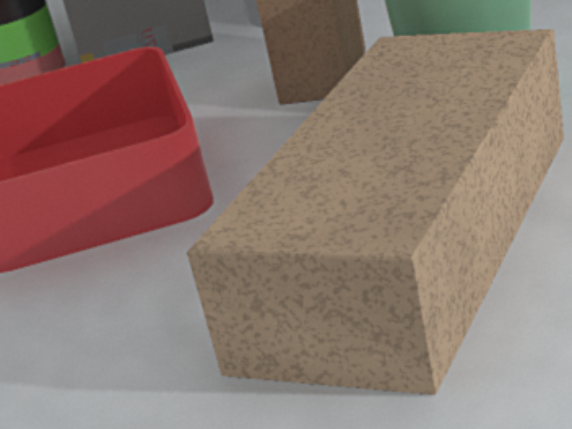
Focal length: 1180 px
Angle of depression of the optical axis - 26 degrees
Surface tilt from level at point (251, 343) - 90 degrees
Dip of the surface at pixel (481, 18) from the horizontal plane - 86 degrees
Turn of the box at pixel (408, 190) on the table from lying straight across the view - 66 degrees
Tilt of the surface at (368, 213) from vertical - 90 degrees
